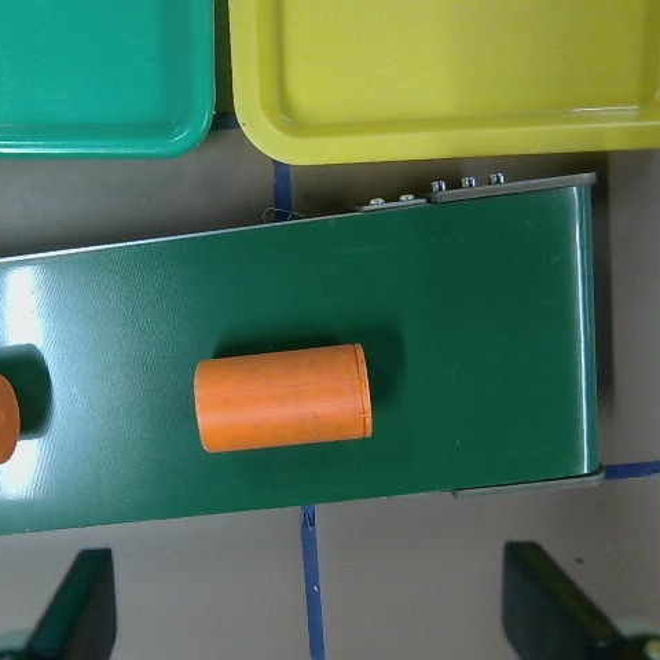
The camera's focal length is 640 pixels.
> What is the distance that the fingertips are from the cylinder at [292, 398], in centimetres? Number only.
14
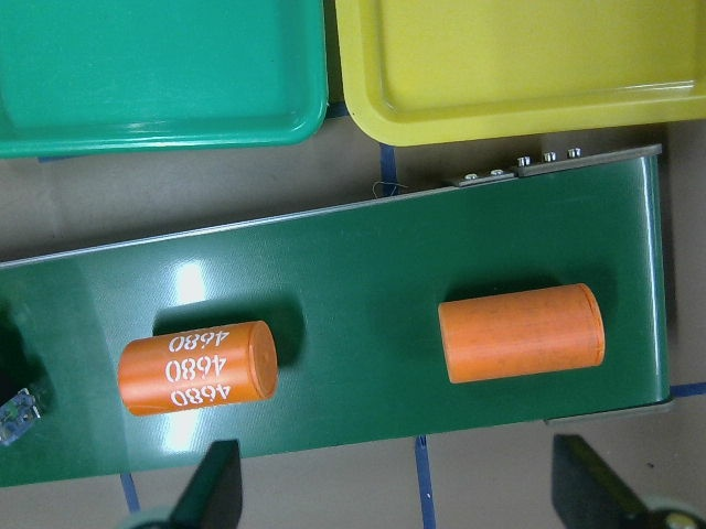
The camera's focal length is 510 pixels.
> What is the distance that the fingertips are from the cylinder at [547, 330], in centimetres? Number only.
15
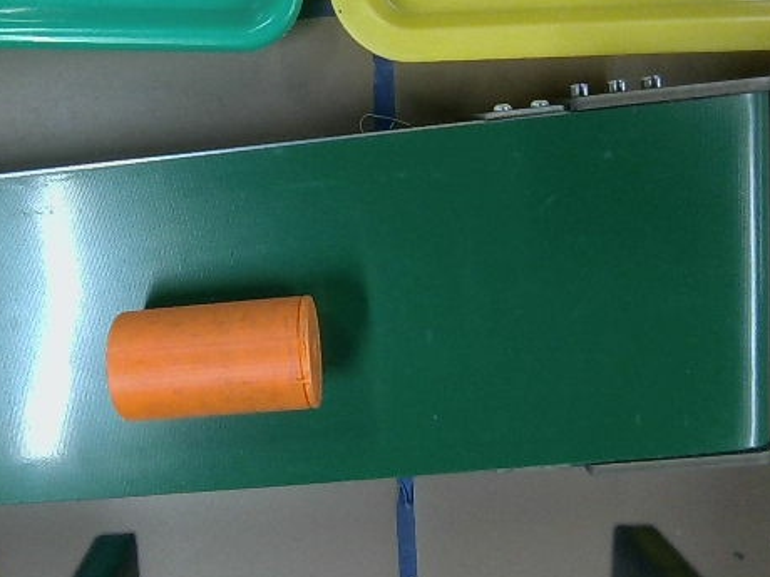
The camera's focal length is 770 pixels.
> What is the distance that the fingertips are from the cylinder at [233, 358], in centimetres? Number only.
15
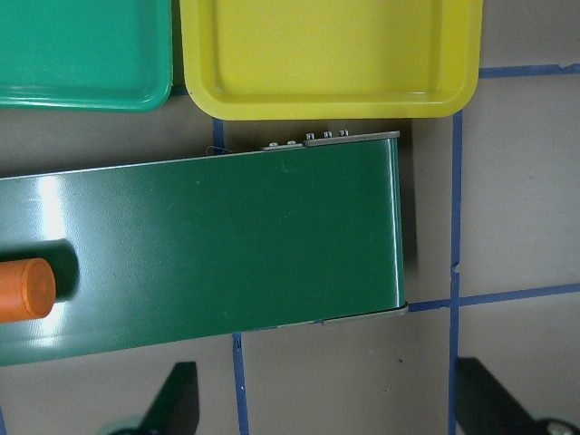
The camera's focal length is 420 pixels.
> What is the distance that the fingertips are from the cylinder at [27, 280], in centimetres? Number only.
25
